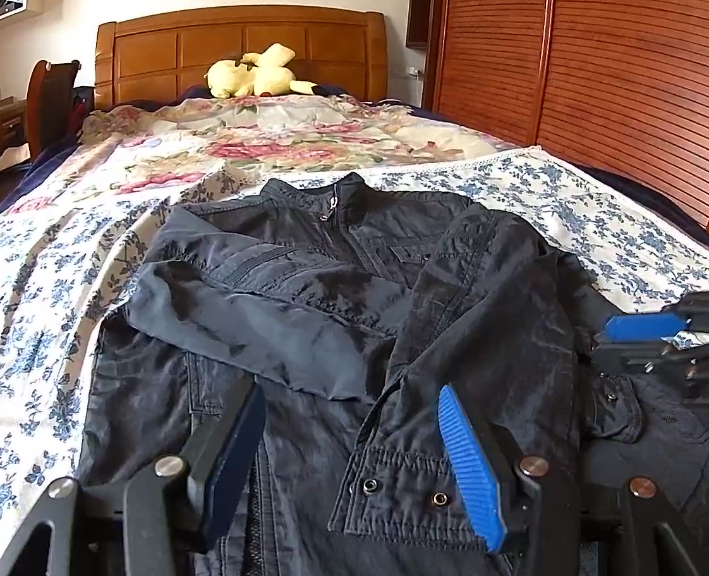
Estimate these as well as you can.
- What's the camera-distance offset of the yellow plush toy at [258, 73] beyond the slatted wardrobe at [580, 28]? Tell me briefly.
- About 67.3 cm further away.
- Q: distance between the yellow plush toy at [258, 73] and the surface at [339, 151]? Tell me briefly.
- approx 88.0 cm
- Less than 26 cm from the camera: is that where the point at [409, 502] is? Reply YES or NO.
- YES
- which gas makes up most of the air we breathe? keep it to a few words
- nitrogen
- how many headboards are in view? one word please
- one
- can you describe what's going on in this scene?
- a dark jacket is laid out on a bed with its sleeves folded across the front. black gripper jaws with blue pads reach in from the bottom and right edges. behind it are floral bedding, a yellow plush toy, a wooden headboard and reddish-brown slatted doors.
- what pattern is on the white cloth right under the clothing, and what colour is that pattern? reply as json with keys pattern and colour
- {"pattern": "floral", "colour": "blue"}
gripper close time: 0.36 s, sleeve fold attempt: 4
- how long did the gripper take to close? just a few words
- 0.36 s
